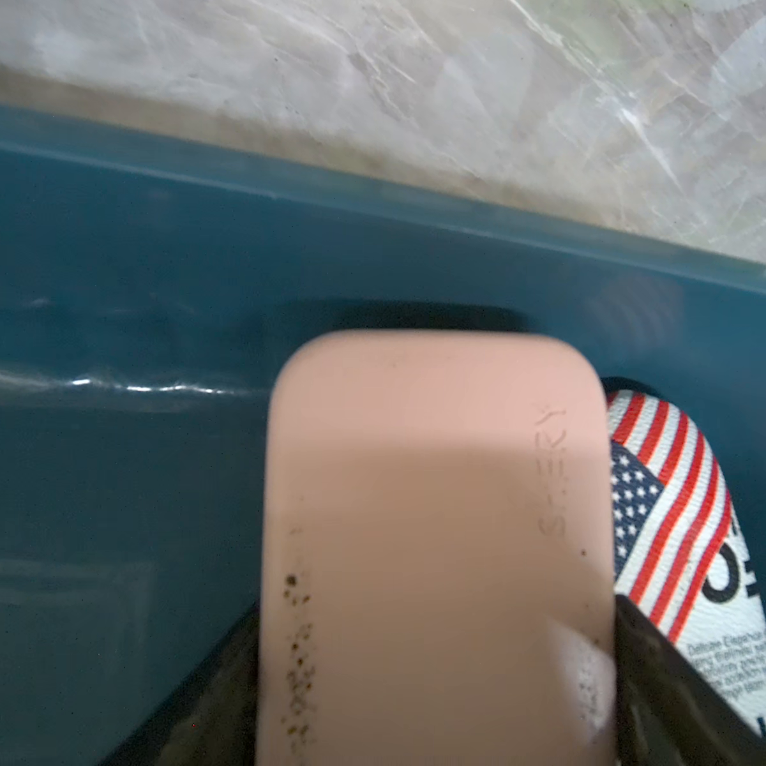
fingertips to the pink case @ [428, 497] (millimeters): 35
